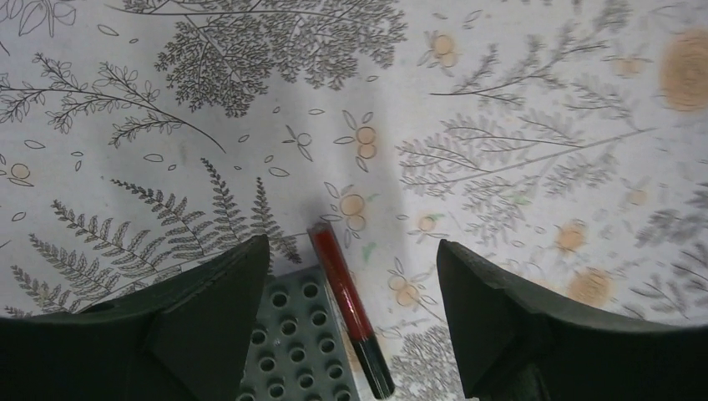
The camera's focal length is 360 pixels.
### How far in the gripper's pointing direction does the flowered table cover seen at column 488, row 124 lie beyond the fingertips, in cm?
7.6cm

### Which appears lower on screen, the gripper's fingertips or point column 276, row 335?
point column 276, row 335

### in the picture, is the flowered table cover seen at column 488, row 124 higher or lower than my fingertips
higher

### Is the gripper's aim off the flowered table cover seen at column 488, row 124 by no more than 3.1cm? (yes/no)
no

